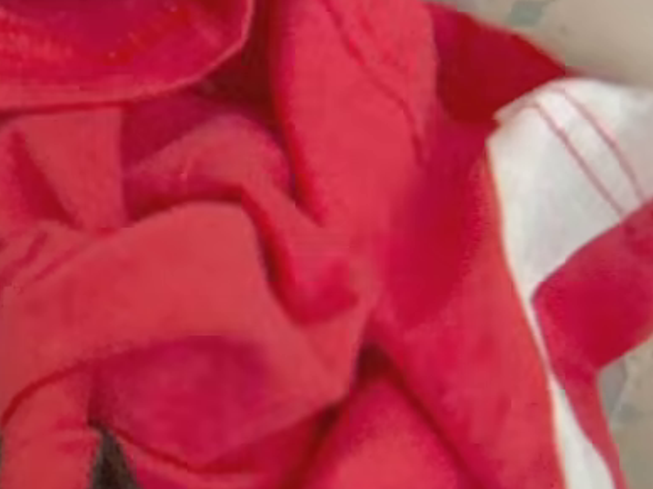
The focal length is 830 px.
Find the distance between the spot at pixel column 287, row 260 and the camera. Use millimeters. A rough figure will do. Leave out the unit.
121

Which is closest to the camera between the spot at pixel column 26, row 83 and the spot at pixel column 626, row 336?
spot at pixel column 26, row 83

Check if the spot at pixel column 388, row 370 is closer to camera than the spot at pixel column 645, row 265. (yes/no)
Yes.

